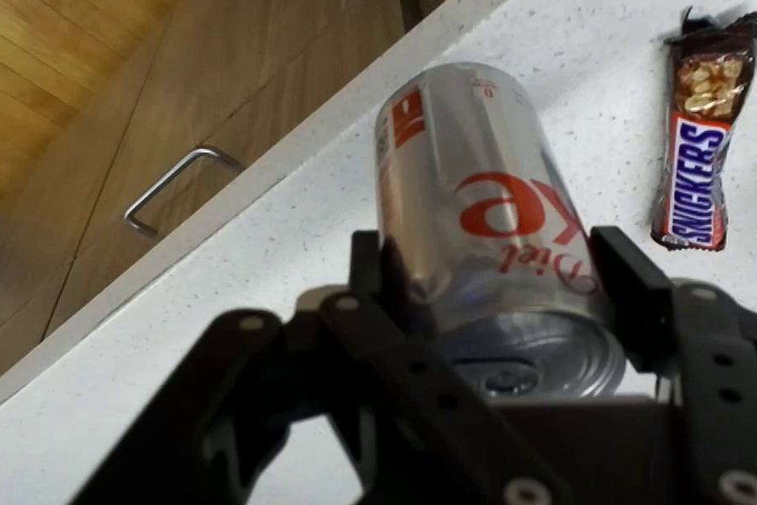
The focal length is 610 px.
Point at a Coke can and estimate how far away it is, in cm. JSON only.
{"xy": [482, 232], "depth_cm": 14.1}
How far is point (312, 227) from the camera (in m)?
0.31
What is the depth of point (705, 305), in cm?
12.1
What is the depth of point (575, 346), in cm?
13.5
